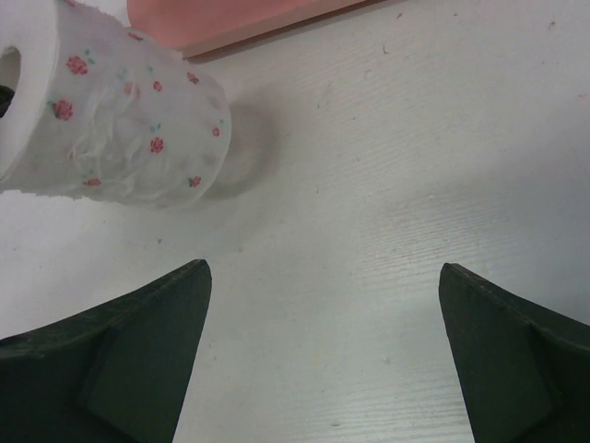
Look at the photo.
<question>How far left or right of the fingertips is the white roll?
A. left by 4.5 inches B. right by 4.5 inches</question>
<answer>A</answer>
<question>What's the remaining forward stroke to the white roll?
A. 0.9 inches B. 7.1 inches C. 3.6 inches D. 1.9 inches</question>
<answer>C</answer>
